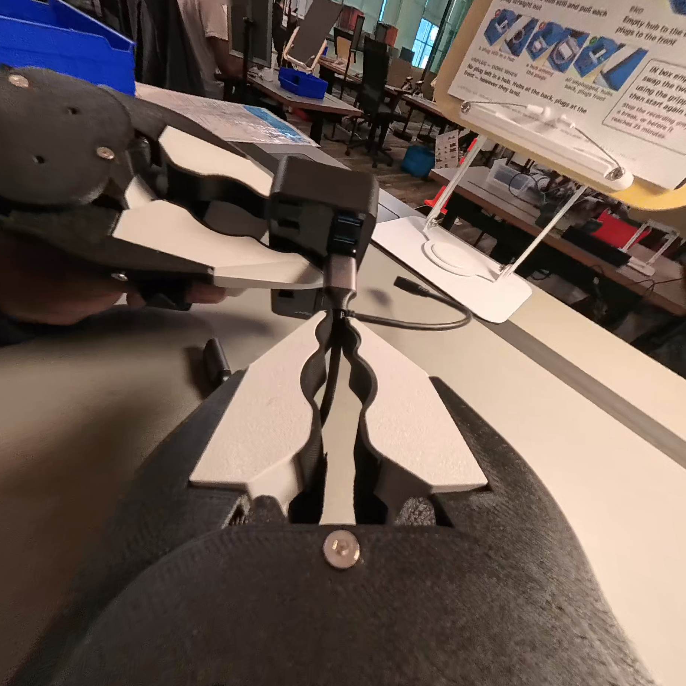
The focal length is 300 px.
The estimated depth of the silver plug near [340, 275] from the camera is 15 centimeters.
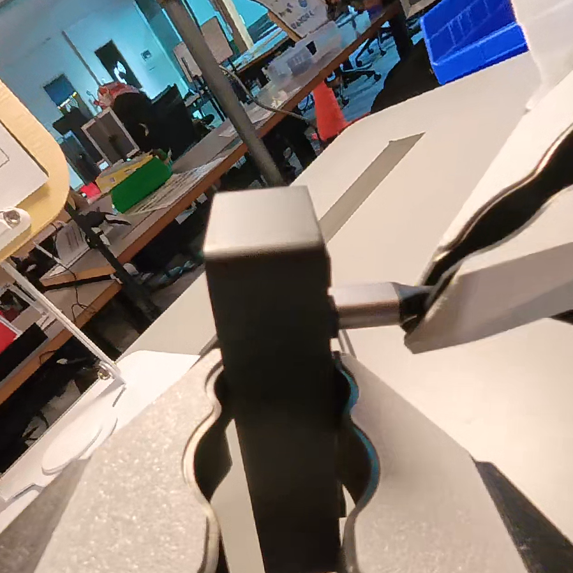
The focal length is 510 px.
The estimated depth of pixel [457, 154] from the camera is 49 centimeters.
